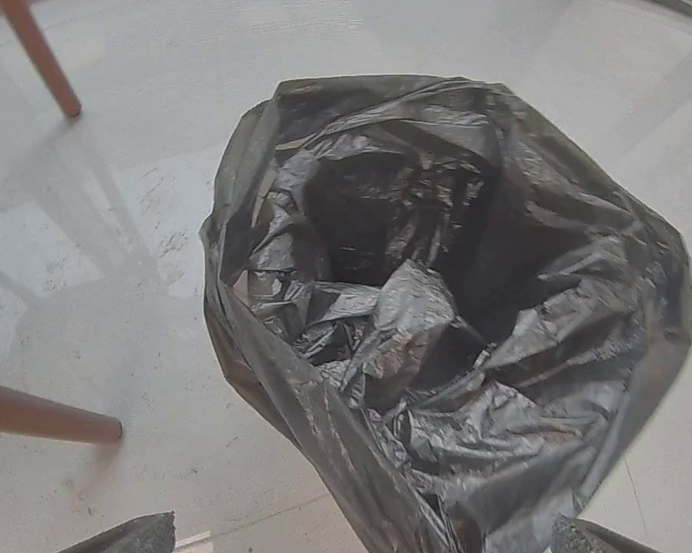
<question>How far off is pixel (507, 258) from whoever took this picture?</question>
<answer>23.9 cm</answer>
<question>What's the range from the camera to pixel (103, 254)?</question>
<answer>41.3 cm</answer>
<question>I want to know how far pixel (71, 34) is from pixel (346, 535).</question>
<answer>82.4 cm</answer>
